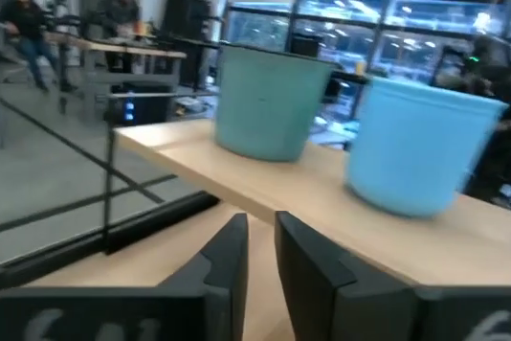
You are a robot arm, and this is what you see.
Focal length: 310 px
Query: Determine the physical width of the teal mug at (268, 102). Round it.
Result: The teal mug at (268, 102): about 0.09 metres.
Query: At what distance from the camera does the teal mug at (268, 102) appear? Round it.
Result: About 0.27 metres from the camera.
